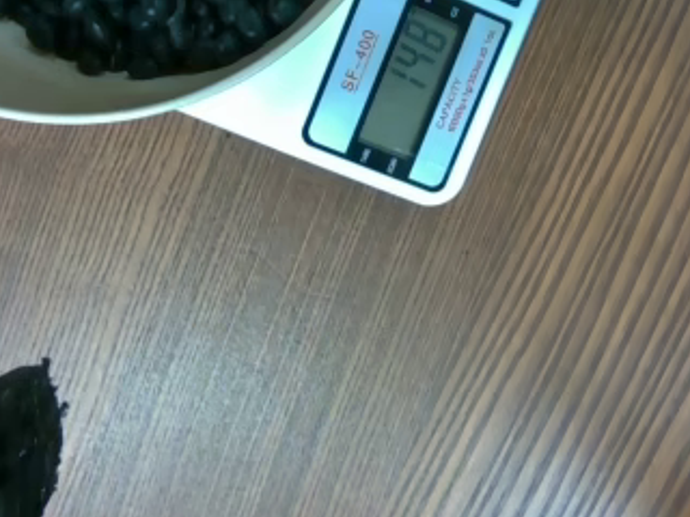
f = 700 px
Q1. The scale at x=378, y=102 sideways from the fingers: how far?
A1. Left 0.7 centimeters.

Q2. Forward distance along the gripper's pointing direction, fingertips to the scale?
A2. 16.5 centimeters.

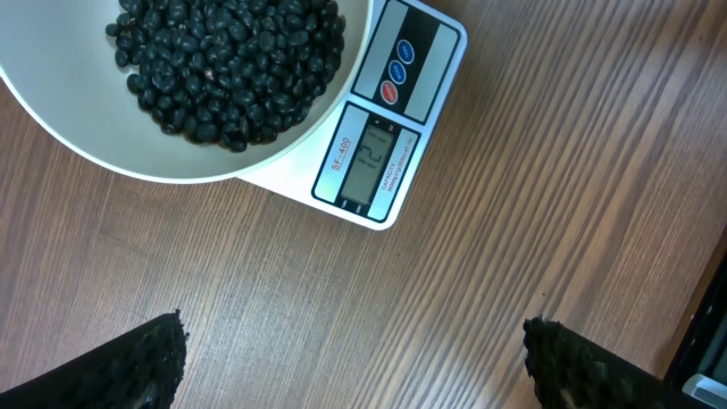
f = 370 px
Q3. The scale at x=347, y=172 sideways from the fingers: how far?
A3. Left 1.1 centimeters.

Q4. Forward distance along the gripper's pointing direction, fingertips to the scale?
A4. 16.5 centimeters.

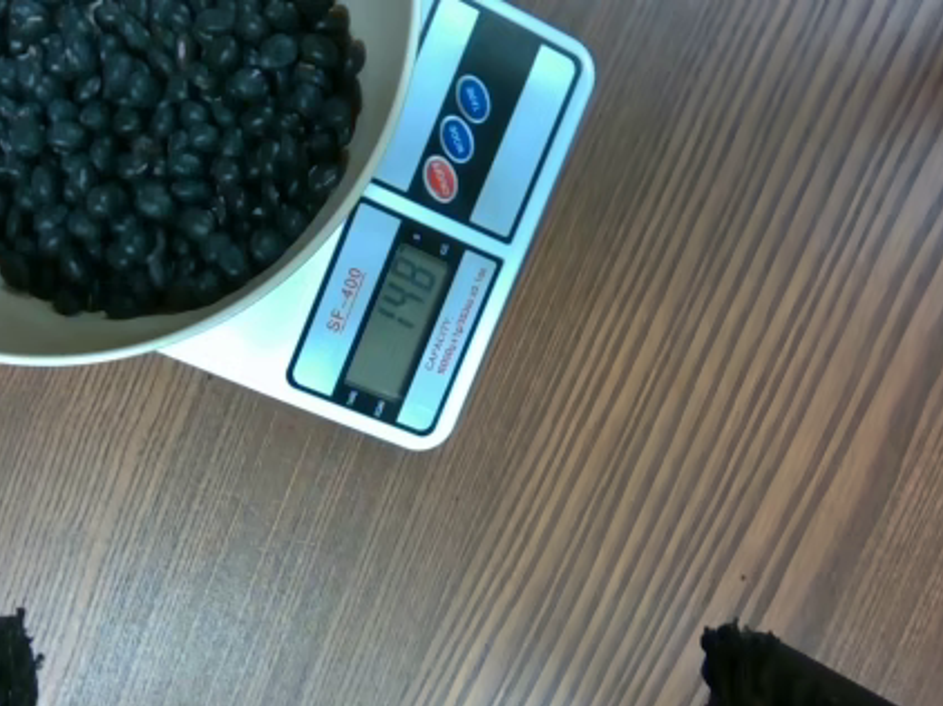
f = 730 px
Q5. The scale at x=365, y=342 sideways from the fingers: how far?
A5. Left 0.7 centimeters.

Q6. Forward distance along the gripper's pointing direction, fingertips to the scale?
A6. 16.5 centimeters.

